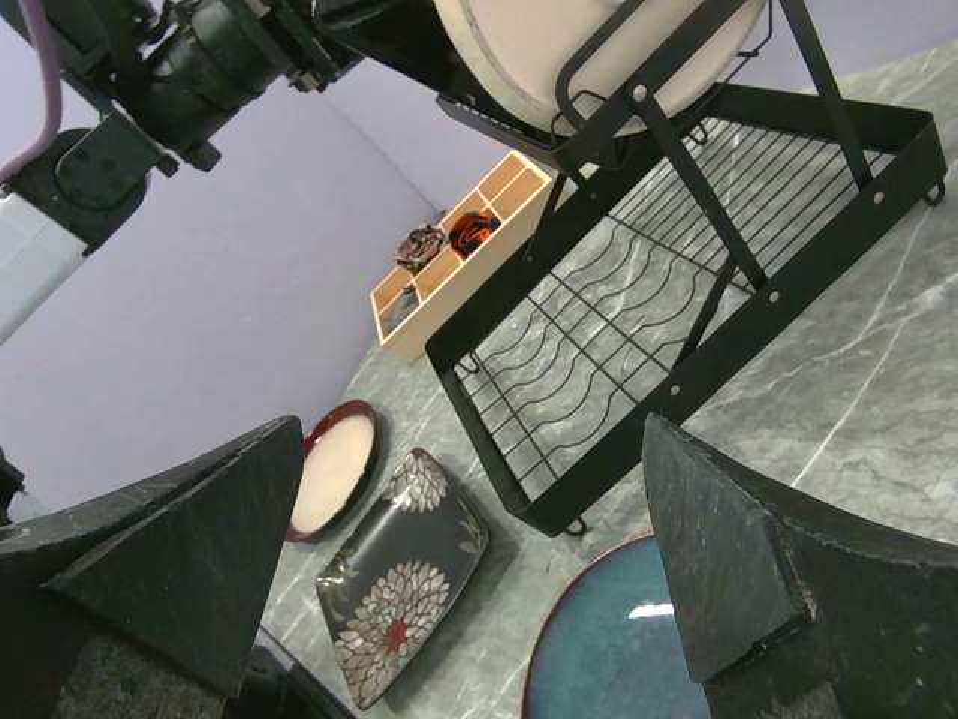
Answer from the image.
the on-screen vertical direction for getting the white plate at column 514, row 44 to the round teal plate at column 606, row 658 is down
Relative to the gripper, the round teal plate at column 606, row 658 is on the right.
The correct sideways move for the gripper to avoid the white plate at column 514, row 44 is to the left.
